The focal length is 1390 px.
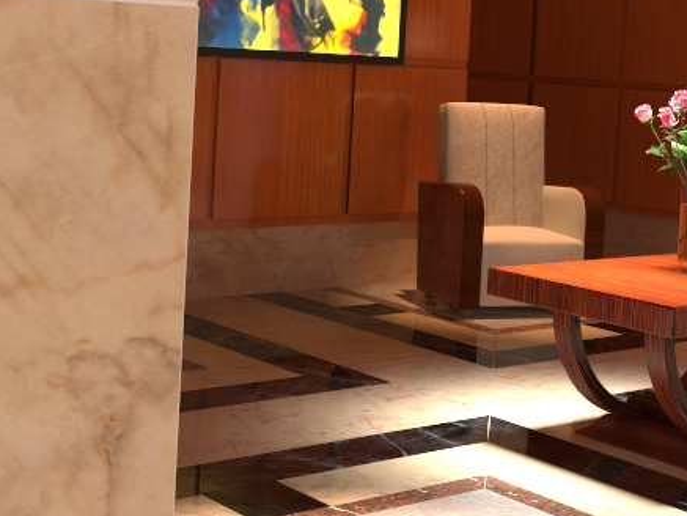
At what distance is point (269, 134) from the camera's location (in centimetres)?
662

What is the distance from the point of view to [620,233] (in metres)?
9.17

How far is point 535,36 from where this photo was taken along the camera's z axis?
9621 millimetres

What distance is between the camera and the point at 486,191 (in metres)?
6.78

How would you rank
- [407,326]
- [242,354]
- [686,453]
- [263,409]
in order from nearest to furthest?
[686,453] < [263,409] < [242,354] < [407,326]

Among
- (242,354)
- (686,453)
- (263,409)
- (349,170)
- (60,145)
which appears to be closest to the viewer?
(60,145)

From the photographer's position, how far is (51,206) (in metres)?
0.79

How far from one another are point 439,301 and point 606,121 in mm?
2876

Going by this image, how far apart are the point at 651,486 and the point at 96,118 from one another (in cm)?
343

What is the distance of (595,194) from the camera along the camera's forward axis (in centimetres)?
659

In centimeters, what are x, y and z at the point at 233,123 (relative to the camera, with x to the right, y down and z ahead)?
(-51, -63, 648)

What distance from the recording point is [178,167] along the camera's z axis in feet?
2.73

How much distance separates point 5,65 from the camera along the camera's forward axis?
755 millimetres

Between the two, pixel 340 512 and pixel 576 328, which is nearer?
pixel 340 512

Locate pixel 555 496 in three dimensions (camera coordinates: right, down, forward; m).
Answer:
(0.58, 0.64, 3.87)

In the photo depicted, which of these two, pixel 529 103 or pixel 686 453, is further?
pixel 529 103

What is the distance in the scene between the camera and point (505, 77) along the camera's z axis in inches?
389

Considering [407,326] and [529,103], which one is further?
[529,103]

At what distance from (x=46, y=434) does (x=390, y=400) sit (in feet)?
13.3

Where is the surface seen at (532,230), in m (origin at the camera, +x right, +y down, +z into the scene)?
(0.89, -0.13, 6.60)

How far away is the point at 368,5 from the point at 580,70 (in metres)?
2.89

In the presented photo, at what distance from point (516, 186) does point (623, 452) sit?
2671 millimetres

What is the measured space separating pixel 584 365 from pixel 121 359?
3.63 metres
